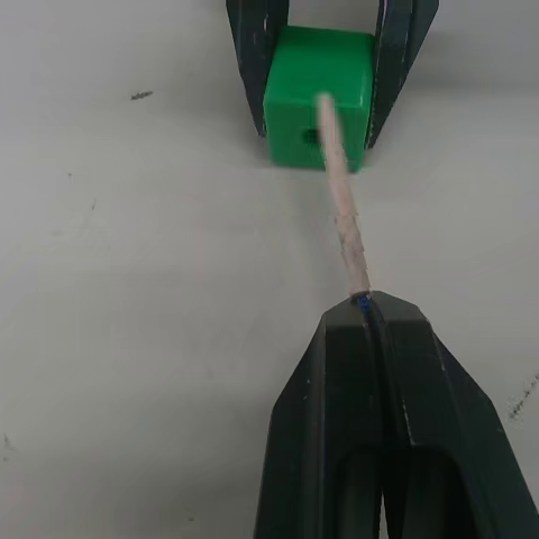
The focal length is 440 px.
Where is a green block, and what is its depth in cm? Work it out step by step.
Pixel: (317, 61)
Edges: (311, 168), (323, 29)
Apparent span = sqrt((323 - 311)^2 + (168 - 29)^2) = 140 px
Actual span ≈ 4.1 cm
Distance = focal length * actual span / apparent span = 440 * 4.1 / 140 = 12.9 cm
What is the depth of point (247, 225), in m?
0.138
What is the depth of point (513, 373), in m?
0.121
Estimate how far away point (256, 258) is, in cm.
13.3
